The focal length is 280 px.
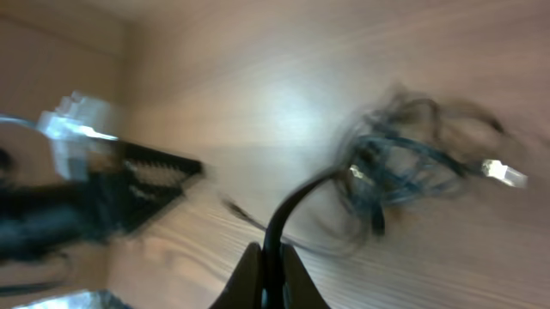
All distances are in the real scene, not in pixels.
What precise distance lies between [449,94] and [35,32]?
883 millimetres

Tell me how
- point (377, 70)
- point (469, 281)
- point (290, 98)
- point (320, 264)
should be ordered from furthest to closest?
point (290, 98) → point (320, 264) → point (377, 70) → point (469, 281)

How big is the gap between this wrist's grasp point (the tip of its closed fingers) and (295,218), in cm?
32.0

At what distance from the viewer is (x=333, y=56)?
0.39m

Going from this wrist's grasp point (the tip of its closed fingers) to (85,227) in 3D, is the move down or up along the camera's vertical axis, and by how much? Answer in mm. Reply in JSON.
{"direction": "down", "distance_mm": 22}

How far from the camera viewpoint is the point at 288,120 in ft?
1.41

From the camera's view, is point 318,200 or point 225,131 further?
point 225,131

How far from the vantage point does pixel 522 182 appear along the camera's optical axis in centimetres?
25.2

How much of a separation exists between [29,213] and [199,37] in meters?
0.49

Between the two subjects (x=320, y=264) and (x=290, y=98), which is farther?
(x=290, y=98)

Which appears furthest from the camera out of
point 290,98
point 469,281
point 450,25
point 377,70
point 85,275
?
point 85,275

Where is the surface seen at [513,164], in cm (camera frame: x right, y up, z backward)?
(22.5, -1.0, -25.7)

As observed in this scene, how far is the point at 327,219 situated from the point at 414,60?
222 millimetres

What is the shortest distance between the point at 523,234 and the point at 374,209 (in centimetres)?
13.5

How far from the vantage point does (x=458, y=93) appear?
11.40 inches

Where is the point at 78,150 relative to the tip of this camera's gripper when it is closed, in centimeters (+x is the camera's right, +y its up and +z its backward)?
(-16.2, 3.8, -13.6)

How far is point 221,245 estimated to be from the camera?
1.656ft

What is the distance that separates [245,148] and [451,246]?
32.3cm

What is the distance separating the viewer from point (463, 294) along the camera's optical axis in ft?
0.90

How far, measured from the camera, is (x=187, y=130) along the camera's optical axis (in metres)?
0.60

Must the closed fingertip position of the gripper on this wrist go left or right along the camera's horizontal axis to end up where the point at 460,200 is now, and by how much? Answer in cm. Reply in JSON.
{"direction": "right", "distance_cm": 19.2}

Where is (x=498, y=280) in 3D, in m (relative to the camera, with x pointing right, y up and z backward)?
(0.212, -0.118, -0.258)

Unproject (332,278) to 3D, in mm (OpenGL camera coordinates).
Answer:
(79, -163, -363)

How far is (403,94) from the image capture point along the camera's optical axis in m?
0.32

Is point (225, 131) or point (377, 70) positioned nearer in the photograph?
point (377, 70)

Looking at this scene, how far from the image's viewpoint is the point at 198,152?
0.57 metres

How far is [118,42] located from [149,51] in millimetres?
145
